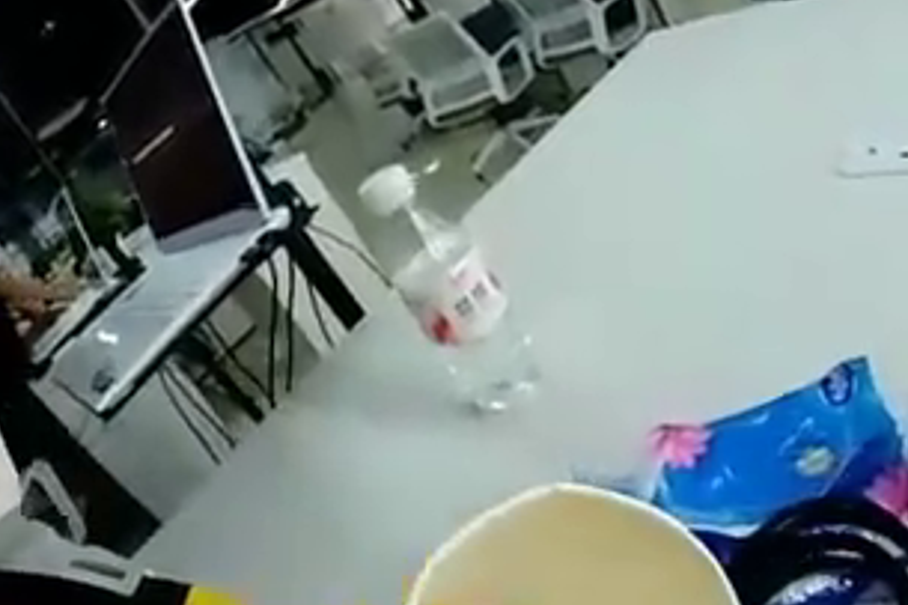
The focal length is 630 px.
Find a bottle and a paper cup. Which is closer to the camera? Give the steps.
Bottle: at (451, 290), depth ≈ 37.0 cm
Paper cup: at (582, 564), depth ≈ 10.9 cm
Compare the depths: 10.9 < 37.0
Closer to the camera: paper cup
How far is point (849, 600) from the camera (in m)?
0.174
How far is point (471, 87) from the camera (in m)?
3.003
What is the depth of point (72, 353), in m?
0.723
